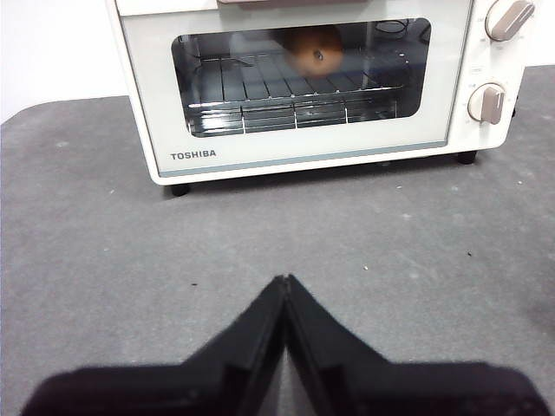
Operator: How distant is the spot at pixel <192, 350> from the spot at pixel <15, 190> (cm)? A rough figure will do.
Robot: 32cm
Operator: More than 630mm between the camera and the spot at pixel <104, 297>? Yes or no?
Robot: no
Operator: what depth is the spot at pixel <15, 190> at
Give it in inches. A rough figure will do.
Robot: 17in
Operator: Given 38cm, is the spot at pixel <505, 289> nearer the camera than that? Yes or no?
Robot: yes
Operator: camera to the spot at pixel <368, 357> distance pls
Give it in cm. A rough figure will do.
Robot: 8cm
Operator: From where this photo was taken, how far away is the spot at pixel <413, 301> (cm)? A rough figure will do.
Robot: 27cm
